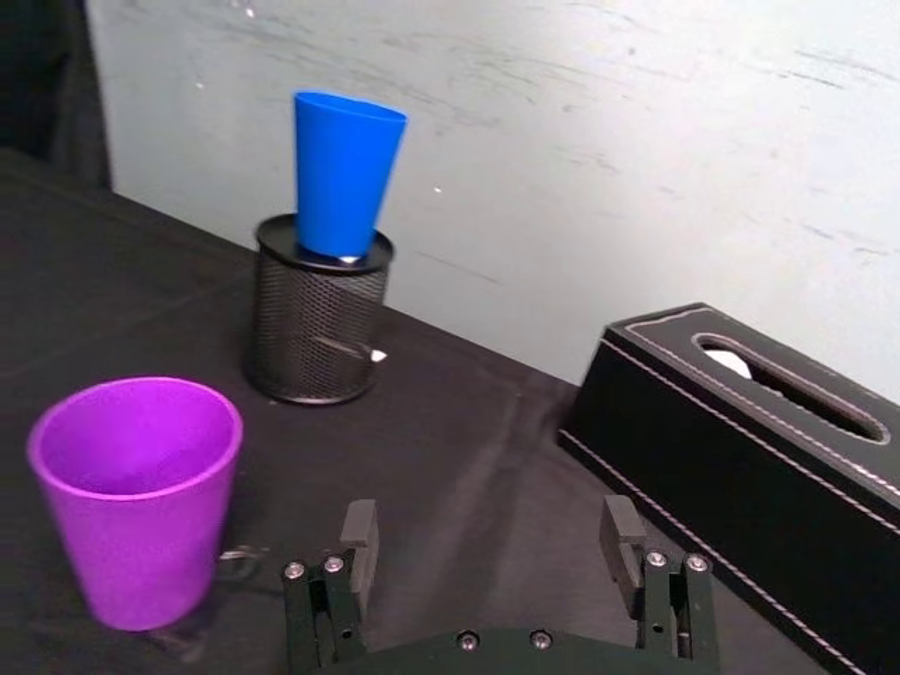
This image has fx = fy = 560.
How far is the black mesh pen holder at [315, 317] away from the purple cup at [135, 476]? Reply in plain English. They're about 12.9 centimetres apart.
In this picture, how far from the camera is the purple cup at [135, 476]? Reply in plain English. Its depth is about 22.3 centimetres.
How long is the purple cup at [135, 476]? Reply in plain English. Approximately 9.1 centimetres.
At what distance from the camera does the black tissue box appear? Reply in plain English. It's about 27.7 centimetres away.
